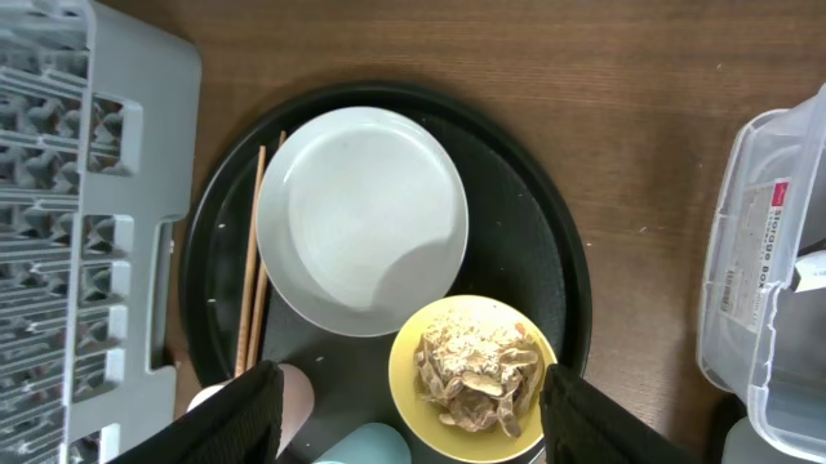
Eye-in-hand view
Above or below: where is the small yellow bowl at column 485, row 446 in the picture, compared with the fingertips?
Below

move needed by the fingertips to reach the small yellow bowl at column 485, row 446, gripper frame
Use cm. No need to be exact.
Right: 5cm, then down: 19cm, then forward: 14cm

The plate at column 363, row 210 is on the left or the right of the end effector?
Left

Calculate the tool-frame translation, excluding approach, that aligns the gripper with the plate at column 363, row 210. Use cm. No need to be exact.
Left: 4cm, then down: 6cm

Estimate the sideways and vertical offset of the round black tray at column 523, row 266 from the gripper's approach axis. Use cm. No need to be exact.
Right: 9cm, then down: 9cm

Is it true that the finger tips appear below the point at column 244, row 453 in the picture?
Nope

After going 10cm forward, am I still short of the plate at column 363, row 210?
Yep

